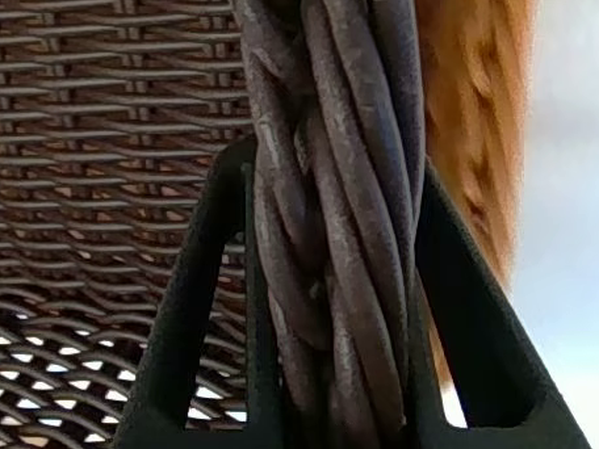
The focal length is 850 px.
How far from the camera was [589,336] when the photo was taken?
32.8 cm

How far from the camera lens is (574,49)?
11.58 inches

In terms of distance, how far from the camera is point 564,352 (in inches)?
13.15

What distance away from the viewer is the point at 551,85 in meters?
0.30
